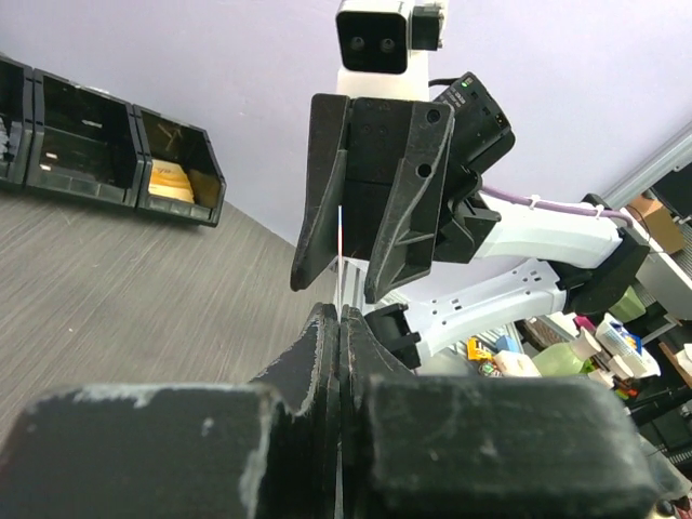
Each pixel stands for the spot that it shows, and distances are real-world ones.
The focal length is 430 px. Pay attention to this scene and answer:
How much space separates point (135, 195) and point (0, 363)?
259 millimetres

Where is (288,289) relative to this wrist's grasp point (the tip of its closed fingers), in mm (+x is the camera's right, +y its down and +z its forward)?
(-93, 26, 546)

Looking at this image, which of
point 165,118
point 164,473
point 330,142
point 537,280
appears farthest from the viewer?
point 165,118

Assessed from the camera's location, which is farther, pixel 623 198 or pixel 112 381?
pixel 623 198

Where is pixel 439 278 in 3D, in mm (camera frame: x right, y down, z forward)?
(185, 33, 852)

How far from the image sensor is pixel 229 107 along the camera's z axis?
70.9 cm

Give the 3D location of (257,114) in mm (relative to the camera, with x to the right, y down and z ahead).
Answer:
(-150, -248, 711)

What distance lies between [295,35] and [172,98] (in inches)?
9.26

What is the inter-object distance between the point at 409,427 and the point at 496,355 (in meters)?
0.95

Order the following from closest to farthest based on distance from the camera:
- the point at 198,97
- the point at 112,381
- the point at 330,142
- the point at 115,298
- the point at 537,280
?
the point at 330,142 → the point at 112,381 → the point at 115,298 → the point at 537,280 → the point at 198,97

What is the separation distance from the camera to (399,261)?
0.24 m

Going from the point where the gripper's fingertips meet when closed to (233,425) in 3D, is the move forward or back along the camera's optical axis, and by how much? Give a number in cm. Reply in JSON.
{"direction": "back", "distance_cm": 11.8}

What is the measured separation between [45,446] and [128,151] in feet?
2.09

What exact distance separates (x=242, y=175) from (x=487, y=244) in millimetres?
508

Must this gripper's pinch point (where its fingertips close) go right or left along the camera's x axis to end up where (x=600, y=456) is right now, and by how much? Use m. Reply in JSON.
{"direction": "right", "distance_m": 0.022}

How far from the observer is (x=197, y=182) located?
0.69 m

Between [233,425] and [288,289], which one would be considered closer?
[233,425]

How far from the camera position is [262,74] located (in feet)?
2.23

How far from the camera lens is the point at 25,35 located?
0.68 meters

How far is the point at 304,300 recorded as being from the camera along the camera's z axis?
700mm

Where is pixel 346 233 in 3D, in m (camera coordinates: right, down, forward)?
(0.000, -0.019, 0.276)

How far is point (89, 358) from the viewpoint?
0.42m

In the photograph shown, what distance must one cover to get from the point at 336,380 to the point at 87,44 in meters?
0.81

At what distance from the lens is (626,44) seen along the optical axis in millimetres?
599

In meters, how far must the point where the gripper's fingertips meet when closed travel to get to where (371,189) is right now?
0.13

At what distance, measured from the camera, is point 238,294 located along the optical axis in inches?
24.10

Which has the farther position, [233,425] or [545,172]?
[545,172]
